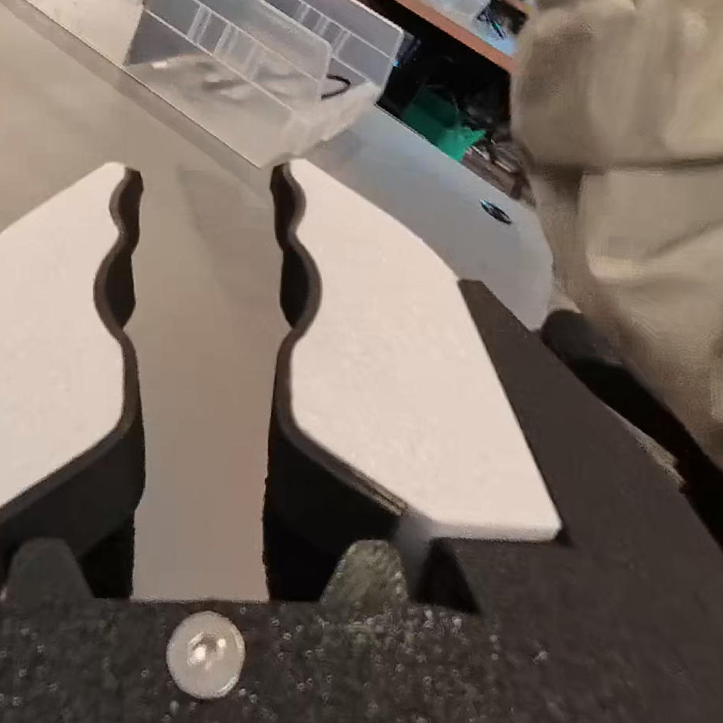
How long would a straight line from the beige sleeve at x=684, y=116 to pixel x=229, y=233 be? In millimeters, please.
255 millimeters
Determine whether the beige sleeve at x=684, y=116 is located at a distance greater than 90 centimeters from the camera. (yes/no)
No
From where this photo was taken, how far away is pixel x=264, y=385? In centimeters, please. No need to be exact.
29 centimeters
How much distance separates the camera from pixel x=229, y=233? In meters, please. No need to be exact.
0.35 meters
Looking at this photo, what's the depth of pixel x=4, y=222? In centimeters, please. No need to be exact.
25 centimeters
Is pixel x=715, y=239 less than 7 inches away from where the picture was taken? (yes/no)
No
